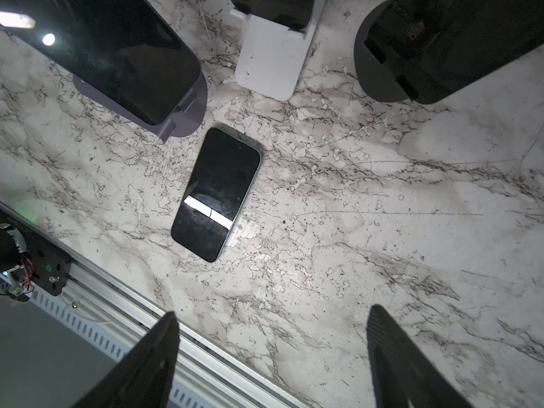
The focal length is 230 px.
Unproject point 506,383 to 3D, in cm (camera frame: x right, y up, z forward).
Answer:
(24.8, -17.8, 26.7)

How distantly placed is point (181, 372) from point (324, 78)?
0.410 metres

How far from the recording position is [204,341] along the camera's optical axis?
0.320 metres

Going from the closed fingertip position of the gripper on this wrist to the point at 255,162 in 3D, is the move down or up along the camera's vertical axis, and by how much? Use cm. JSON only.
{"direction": "up", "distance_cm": 9.1}

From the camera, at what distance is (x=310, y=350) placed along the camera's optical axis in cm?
29.7

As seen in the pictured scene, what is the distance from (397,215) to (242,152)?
6.96 inches

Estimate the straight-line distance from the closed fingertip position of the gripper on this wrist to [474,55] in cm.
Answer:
18.6

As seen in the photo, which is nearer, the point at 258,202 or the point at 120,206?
the point at 258,202

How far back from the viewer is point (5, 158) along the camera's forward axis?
31.7cm

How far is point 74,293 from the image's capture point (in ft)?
1.117

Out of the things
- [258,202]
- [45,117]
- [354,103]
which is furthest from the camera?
[45,117]

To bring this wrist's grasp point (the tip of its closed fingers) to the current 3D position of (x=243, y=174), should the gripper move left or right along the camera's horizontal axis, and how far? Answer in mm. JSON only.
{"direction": "left", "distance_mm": 27}

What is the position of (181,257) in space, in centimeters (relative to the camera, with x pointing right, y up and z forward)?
(-12.2, -6.7, 30.1)

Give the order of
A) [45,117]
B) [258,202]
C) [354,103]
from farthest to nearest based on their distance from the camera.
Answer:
[45,117]
[258,202]
[354,103]

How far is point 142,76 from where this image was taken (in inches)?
7.03

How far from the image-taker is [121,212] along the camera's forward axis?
0.302m

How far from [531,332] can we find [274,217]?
28.1 centimetres

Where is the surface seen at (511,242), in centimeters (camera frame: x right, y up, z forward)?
(23.2, -3.5, 23.8)

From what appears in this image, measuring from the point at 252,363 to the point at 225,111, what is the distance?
1.009ft

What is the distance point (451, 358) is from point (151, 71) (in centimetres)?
40.6

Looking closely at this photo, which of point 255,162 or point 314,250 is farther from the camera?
point 314,250

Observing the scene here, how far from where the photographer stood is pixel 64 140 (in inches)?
11.60

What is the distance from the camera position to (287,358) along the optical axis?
305 mm

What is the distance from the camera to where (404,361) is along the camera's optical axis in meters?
0.069

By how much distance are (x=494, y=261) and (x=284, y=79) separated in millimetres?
272

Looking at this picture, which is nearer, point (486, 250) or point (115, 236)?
point (486, 250)

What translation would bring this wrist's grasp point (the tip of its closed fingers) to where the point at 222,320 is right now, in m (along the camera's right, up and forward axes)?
(-0.061, -0.099, 0.213)
